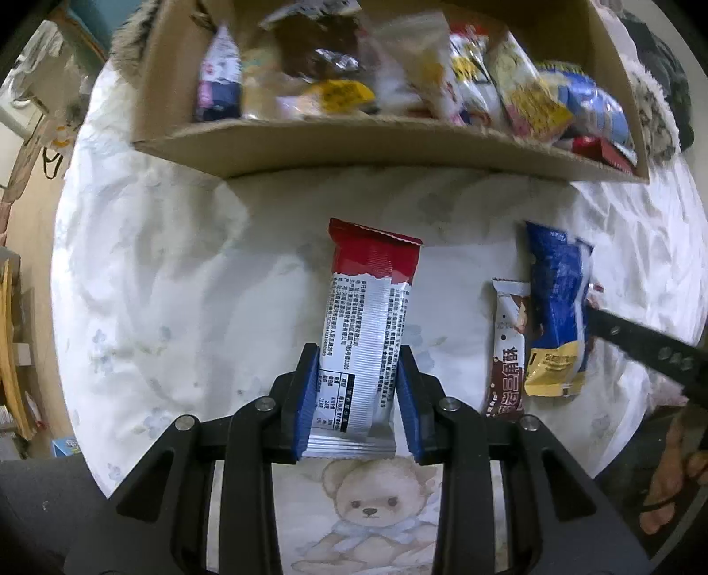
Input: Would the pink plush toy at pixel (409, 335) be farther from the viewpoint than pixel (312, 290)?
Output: This image doesn't seem to have a pink plush toy in it.
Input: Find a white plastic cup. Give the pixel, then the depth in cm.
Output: This photo doesn't show any white plastic cup.
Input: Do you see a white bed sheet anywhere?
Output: Yep.
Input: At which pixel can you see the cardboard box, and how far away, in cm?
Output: (355, 145), 10.3 centimeters
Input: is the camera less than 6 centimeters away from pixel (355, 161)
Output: Nope.
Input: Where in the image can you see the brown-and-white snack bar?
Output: (509, 350)
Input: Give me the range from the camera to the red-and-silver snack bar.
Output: Its depth is about 10.7 centimeters.
